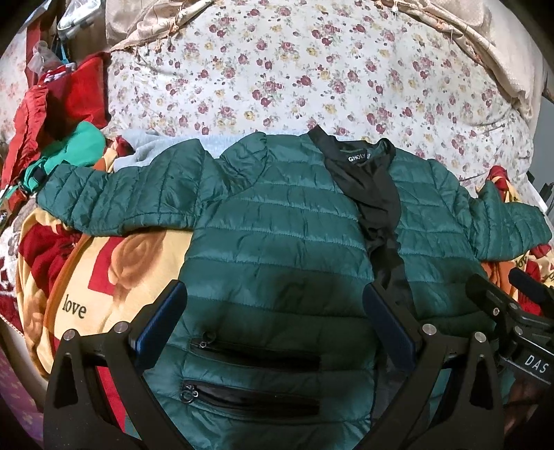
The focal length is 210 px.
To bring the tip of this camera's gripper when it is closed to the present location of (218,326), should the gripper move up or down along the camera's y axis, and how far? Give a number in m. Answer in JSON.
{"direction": "down", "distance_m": 0.054}

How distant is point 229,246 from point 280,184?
0.139m

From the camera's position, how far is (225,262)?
0.218 meters

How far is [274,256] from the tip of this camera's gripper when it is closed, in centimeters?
9.7

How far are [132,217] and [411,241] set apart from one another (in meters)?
0.387

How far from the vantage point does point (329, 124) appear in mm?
409

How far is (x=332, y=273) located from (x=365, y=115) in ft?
1.211

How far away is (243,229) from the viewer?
0.251m

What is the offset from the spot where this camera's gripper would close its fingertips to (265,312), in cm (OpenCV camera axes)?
(-0.8, 4.3, 5.3)

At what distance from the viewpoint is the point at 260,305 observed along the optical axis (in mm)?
188

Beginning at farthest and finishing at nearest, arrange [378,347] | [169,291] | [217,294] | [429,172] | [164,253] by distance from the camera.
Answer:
[429,172] → [164,253] → [217,294] → [378,347] → [169,291]

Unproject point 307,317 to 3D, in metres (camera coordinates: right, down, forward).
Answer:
(0.030, 0.083, 0.180)

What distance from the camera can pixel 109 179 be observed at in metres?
0.321

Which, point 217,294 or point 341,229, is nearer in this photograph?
point 217,294

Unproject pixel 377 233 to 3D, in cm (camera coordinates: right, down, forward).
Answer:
(13.7, 0.9, 26.3)

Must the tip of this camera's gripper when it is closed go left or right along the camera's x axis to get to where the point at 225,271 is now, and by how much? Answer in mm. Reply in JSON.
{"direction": "left", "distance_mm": 50}

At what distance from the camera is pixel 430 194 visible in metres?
0.307

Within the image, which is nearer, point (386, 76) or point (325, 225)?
point (325, 225)

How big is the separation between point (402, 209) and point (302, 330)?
250 mm

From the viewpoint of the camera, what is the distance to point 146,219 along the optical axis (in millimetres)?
236

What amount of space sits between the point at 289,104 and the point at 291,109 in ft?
0.043

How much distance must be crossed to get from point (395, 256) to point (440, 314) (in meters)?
0.095

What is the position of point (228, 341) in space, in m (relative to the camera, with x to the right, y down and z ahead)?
(-0.040, 0.098, 0.162)

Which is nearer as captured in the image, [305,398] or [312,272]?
[305,398]

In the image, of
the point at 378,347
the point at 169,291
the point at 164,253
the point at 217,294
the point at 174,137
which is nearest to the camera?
the point at 169,291

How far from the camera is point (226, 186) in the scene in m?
0.285

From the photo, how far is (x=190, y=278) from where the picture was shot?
7.97 inches
